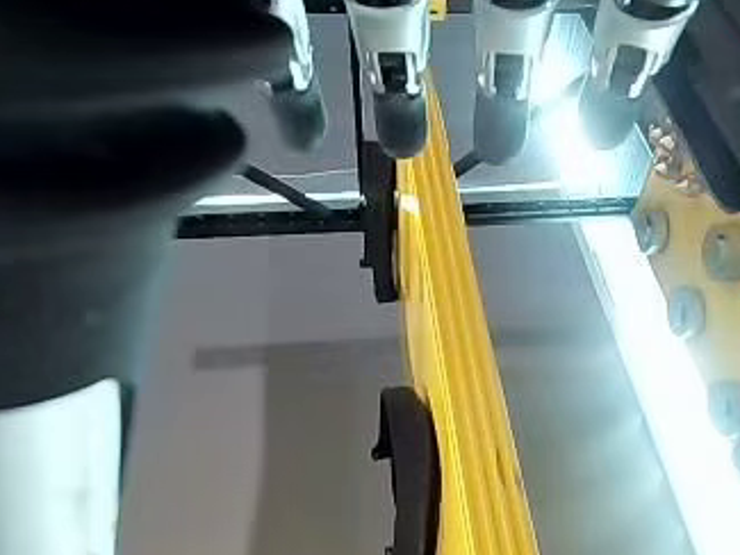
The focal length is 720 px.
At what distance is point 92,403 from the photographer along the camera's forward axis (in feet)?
0.229

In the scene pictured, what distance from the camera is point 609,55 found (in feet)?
0.479

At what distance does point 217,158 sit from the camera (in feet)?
0.236

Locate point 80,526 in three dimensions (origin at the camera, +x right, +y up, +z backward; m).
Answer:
(-0.029, -0.025, -0.073)

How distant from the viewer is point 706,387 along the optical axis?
96.0 cm

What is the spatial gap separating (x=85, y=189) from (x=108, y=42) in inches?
0.47

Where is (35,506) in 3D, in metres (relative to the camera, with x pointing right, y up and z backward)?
(-0.031, -0.022, -0.069)

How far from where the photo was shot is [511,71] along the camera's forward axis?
16.6 centimetres

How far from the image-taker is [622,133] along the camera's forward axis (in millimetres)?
165

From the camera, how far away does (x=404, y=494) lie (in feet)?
2.012

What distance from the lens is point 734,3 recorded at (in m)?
0.357

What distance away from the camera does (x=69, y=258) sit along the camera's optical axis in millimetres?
63

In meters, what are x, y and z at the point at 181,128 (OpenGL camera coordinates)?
(-0.017, 0.013, -0.067)

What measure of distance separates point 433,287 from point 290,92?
1.379 feet
